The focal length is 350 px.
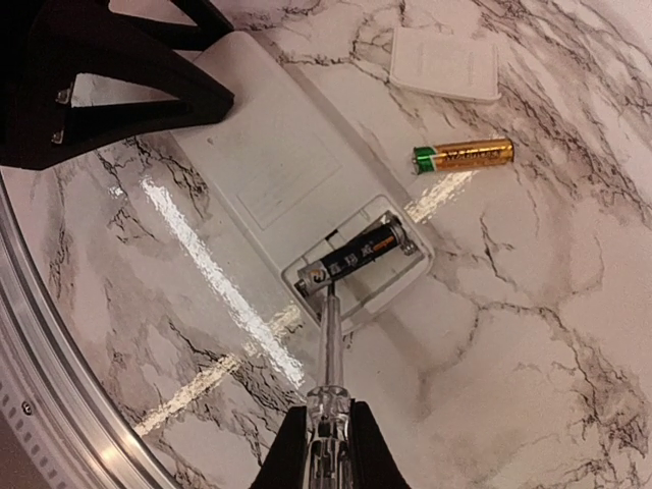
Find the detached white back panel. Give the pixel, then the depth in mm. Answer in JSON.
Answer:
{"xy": [445, 63], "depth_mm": 136}

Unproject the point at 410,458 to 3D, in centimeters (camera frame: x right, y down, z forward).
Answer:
(4.2, 9.8, 13.5)

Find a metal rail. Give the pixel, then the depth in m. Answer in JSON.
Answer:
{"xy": [61, 408], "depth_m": 0.162}

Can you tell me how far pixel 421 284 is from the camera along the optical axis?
0.449 feet

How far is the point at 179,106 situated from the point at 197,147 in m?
0.020

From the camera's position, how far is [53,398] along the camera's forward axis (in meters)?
0.163

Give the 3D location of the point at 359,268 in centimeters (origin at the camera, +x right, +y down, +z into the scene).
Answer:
(1.4, 0.9, 12.4)

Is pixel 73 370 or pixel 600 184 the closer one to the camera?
pixel 600 184

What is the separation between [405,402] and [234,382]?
76mm

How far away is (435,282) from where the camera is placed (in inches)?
5.36

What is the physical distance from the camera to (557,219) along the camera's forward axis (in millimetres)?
129

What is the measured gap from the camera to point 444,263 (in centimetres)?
13.6

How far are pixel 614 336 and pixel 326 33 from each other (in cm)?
20.0

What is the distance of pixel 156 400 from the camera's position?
15.2cm

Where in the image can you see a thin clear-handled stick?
(330, 336)

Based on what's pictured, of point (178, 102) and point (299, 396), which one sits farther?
point (299, 396)

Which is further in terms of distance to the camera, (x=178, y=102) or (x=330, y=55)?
(x=330, y=55)

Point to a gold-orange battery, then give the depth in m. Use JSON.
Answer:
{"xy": [464, 156], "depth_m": 0.127}

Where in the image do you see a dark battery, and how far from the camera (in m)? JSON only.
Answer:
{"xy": [354, 254], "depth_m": 0.122}

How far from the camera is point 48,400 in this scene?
164mm

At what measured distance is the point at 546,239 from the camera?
0.425ft

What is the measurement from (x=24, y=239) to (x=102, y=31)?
172 mm
